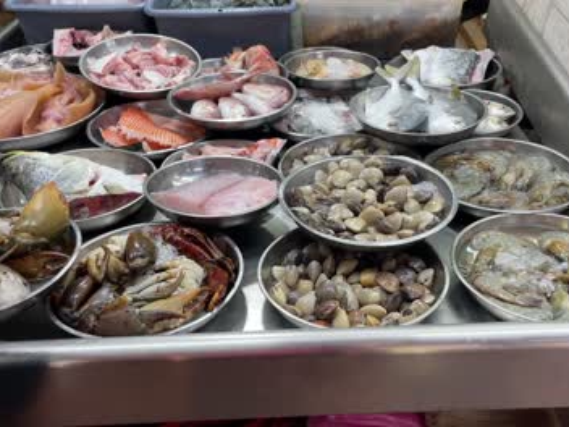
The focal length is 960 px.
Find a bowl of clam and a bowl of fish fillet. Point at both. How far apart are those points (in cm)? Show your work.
Bowl of clam: at (351, 283), depth: about 121.9 cm
Bowl of fish fillet: at (214, 191), depth: about 133.7 cm
Offset in the image plane: about 22.0 cm
Depth offset = 133.7 - 121.9 = 11.8 cm
Distance = sqrt(offset in the image plane^2 + depth offset^2) = sqrt(22.0^2 + 11.8^2) = 25.0 cm
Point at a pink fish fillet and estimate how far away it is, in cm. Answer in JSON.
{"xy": [196, 193], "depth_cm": 132.7}
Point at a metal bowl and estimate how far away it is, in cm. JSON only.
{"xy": [552, 225], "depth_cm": 129.4}
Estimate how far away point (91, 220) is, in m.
1.293
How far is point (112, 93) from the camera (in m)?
1.606
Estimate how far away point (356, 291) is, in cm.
120.3
